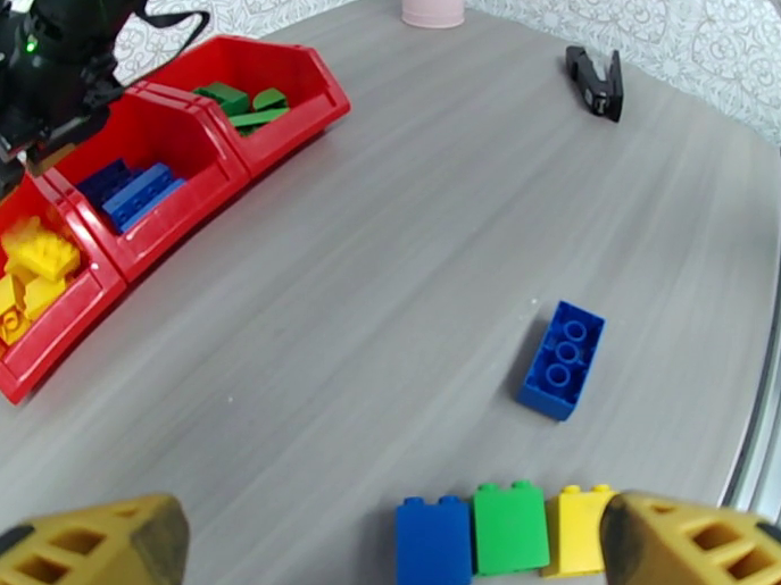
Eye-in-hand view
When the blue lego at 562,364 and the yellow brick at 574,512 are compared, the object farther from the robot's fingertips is the blue lego.
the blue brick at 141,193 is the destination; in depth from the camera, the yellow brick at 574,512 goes farther
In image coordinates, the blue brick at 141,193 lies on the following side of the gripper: left.
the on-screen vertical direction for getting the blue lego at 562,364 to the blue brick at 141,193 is up
